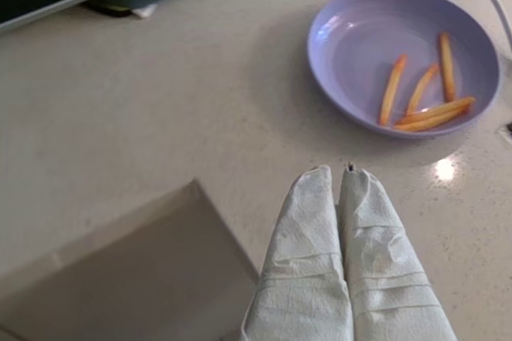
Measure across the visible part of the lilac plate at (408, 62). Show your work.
True span ≈ 19.4 cm
Edge pixels: (310, 62), (498, 62)
Span in pixels = 498 − 310 = 188 px
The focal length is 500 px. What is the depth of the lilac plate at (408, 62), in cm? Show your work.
Depth = focal length × true span / span in pixels = 500 × 19.4 / 188 = 51.6 cm
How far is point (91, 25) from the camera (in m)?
0.514
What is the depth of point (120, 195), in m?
0.439
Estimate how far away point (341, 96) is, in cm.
49.9
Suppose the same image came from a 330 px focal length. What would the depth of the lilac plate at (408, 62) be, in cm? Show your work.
Depth = focal length × true span / span in pixels = 330 × 19.4 / 188 = 34.1 cm
